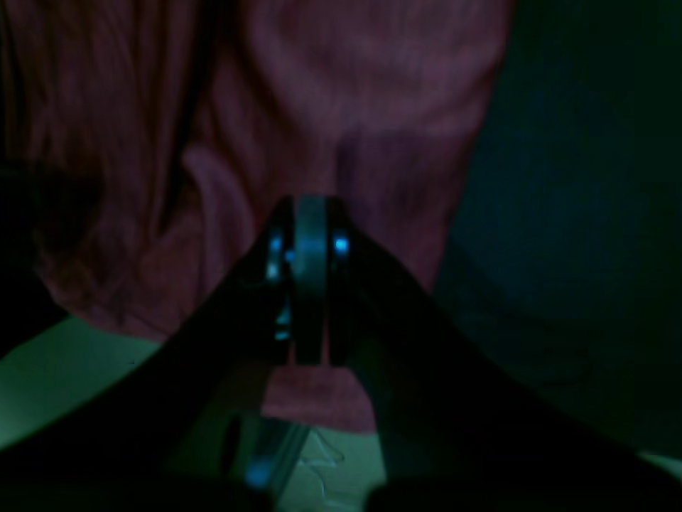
Who's farther from the camera here, pixel (162, 227) or the T-shirt at pixel (358, 107)?
A: pixel (162, 227) B: the T-shirt at pixel (358, 107)
A
Which one is deeper in the image, pixel (605, 77) or pixel (509, 284)?
A: pixel (605, 77) B: pixel (509, 284)
B
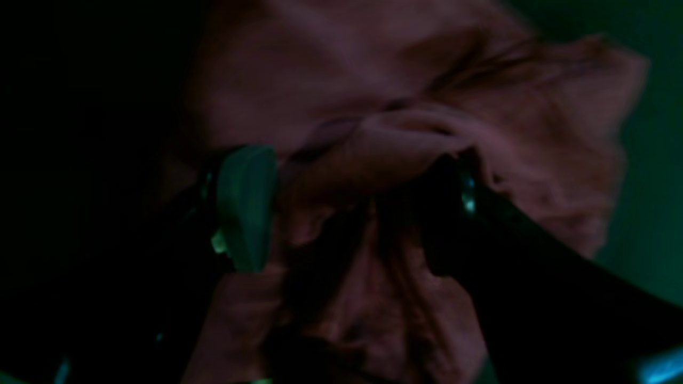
Who's farther from the camera here, pixel (646, 122) or pixel (584, 17)?
A: pixel (646, 122) B: pixel (584, 17)
A
Which one is deeper in the image, pixel (606, 232) or pixel (666, 78)?
A: pixel (666, 78) B: pixel (606, 232)
B
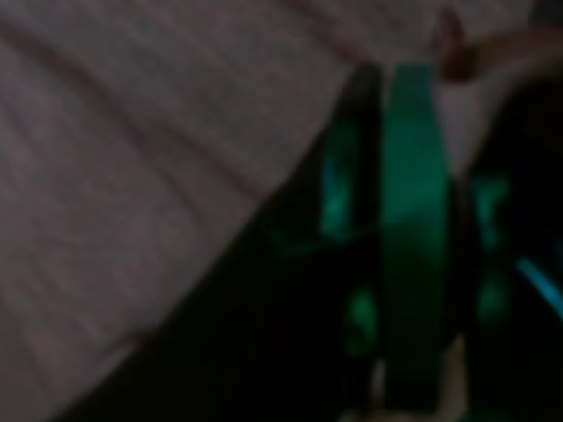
Who's farther from the camera here, pixel (42, 207) or pixel (221, 185)?
A: pixel (221, 185) B: pixel (42, 207)
B
Which one is deeper in the image, pixel (224, 48) or pixel (131, 154)?
A: pixel (224, 48) B: pixel (131, 154)
B
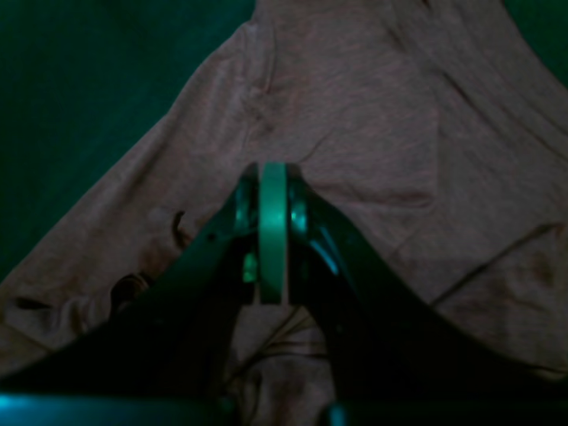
Who's farther from the camera here, the T-shirt at pixel (372, 89) or pixel (78, 225)?
A: the T-shirt at pixel (372, 89) B: pixel (78, 225)
B
Which one is deeper in the image, pixel (288, 131) or pixel (87, 212)?
A: pixel (87, 212) B: pixel (288, 131)
A
